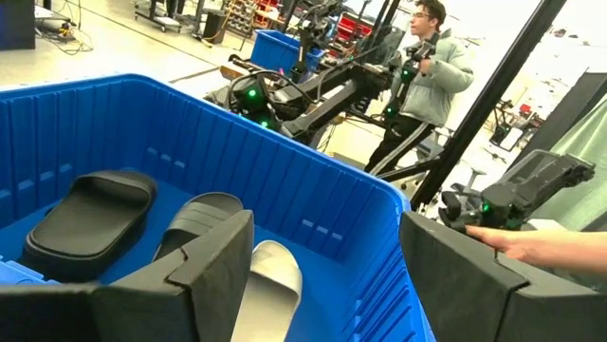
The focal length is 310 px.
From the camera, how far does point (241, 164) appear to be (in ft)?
1.93

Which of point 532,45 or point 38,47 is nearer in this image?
point 532,45

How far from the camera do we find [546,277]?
0.204 feet

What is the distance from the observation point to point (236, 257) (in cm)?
8.7

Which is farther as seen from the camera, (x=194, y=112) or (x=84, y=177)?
(x=194, y=112)

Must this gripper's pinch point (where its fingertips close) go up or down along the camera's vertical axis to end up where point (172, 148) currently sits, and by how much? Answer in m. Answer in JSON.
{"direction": "up", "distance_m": 0.069}

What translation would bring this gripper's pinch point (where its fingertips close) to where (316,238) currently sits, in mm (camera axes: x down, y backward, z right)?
(109, -498, 11)

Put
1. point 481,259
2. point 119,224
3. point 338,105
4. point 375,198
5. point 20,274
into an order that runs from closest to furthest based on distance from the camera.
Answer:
point 481,259 → point 20,274 → point 119,224 → point 375,198 → point 338,105

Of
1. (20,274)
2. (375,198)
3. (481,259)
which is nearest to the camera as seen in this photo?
(481,259)

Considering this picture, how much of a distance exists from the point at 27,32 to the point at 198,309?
3.95m

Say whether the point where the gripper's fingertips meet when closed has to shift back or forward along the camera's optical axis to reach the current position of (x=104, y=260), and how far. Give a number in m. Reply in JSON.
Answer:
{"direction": "forward", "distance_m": 0.243}

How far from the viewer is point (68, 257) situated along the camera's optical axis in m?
0.31

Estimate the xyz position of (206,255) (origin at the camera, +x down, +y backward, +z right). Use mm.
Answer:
(19, -71, -23)

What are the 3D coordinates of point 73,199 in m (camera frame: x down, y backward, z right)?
(0.032, -0.395, -0.301)

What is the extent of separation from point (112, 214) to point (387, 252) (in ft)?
1.27

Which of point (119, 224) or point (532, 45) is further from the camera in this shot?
point (532, 45)

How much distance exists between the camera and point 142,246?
1.570 feet

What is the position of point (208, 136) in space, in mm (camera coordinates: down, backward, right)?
(-71, -581, -184)

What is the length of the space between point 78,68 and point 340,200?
3342 mm

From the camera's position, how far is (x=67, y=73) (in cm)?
270.5

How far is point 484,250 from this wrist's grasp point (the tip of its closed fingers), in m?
0.05

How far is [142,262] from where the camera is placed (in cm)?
45.6

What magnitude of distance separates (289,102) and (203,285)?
0.66m

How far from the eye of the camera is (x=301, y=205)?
23.19 inches

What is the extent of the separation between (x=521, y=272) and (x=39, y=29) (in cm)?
449.7

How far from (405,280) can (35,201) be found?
54.0 centimetres

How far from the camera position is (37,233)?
322 millimetres
